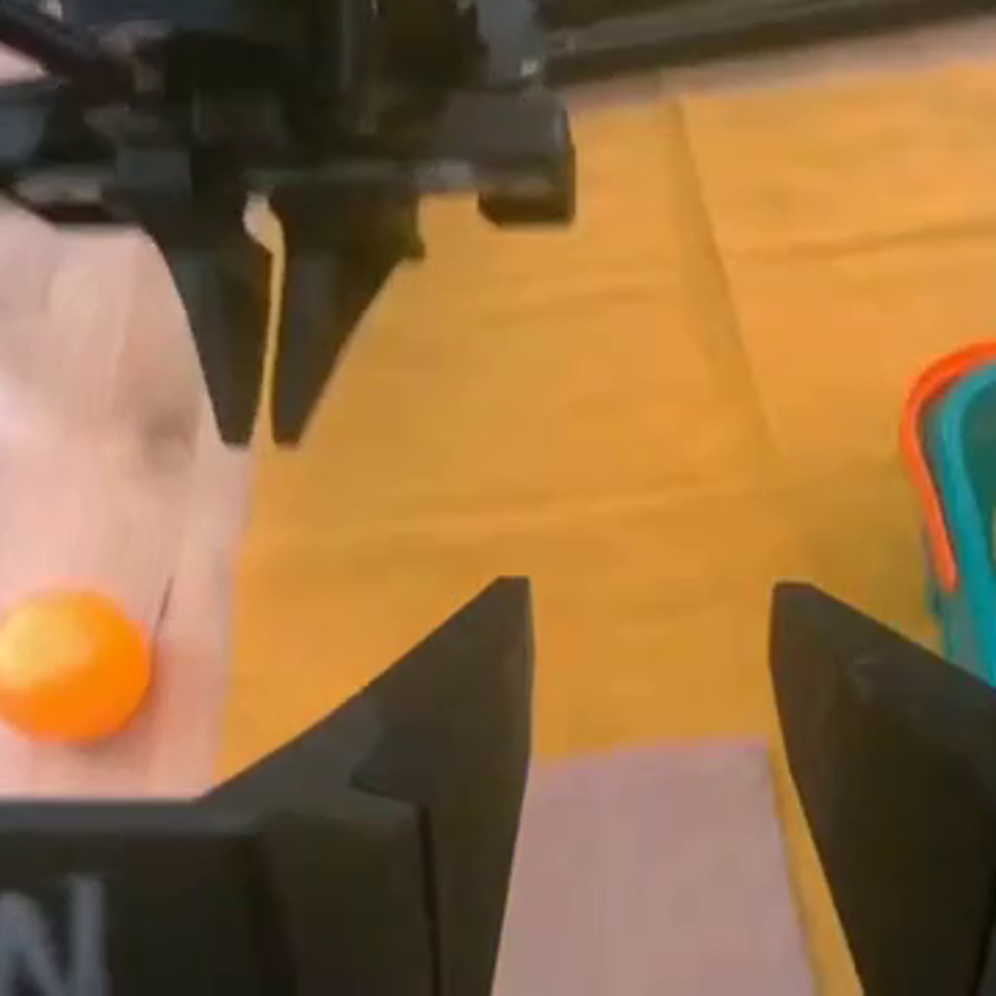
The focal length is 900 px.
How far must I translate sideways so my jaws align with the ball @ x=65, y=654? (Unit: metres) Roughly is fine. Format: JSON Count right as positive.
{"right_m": -0.18}
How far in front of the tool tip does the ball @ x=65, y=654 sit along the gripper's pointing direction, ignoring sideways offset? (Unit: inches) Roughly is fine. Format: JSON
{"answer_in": 7}
